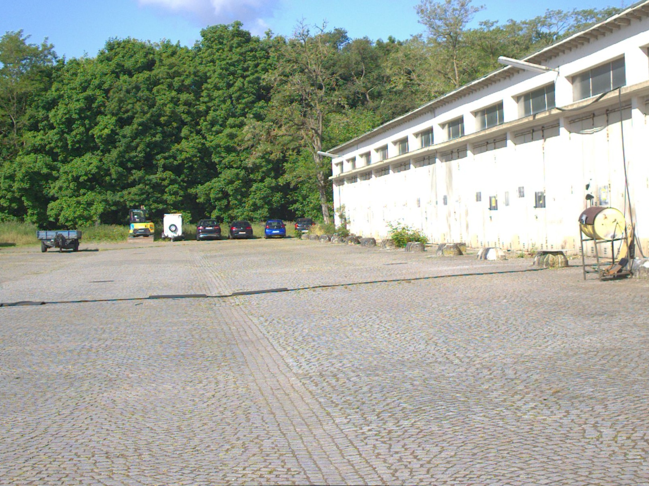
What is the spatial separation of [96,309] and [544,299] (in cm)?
841

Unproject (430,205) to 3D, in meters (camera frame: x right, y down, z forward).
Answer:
(4.65, -1.63, 61.06)

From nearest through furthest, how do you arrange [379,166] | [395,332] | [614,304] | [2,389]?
1. [2,389]
2. [395,332]
3. [614,304]
4. [379,166]

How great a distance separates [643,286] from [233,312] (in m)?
7.04

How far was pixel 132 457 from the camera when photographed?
890 centimetres

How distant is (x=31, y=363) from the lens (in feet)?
50.1

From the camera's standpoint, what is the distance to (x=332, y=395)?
12059 millimetres

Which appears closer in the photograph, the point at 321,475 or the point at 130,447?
the point at 321,475

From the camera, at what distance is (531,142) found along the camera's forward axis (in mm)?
42668

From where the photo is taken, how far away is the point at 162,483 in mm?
8028

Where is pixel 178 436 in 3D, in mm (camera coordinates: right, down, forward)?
(-1030, 1364, 9821)

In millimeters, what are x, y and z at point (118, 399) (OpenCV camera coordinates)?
(-1764, 1327, 11871)

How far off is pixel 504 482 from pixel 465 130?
4590 centimetres

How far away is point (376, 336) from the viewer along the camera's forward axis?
17590mm

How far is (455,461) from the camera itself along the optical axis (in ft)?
27.7

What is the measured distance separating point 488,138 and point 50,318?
1055 inches

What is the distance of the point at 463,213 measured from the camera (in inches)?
2100

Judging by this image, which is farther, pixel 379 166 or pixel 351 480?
pixel 379 166

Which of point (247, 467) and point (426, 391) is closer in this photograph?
point (247, 467)

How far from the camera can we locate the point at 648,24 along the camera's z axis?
101 feet

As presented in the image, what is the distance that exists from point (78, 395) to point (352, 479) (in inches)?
188

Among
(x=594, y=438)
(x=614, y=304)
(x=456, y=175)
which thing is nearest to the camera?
(x=594, y=438)

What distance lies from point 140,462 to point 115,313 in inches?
617
